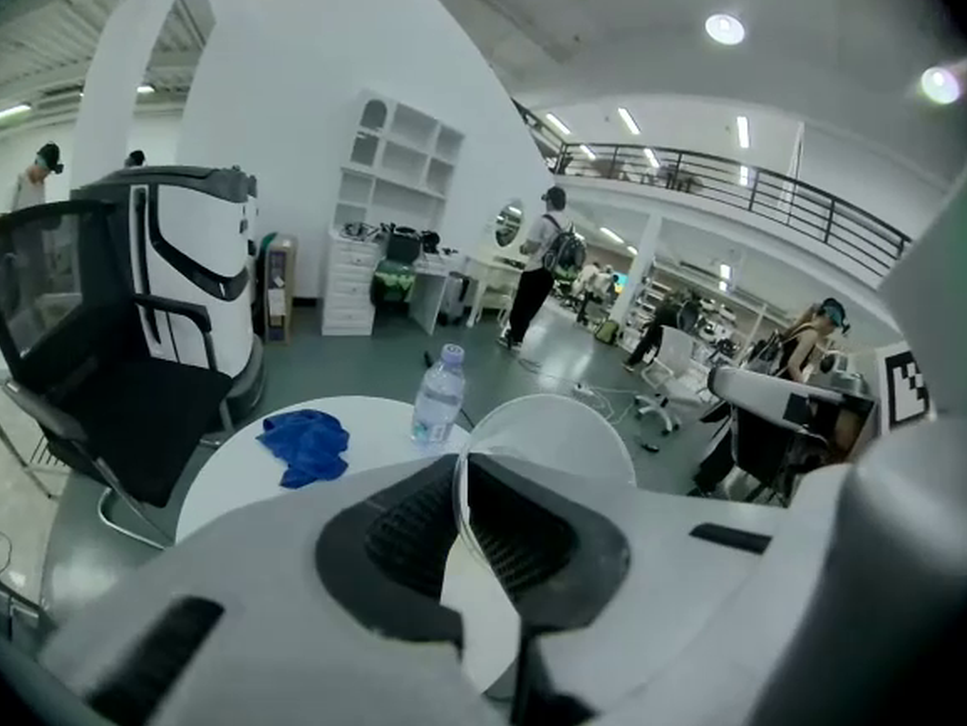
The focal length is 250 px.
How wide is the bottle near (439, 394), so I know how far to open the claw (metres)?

0.06 metres

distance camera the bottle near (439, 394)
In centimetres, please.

35 centimetres

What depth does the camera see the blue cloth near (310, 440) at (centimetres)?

31 centimetres

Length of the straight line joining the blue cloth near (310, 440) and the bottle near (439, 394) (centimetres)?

20 centimetres

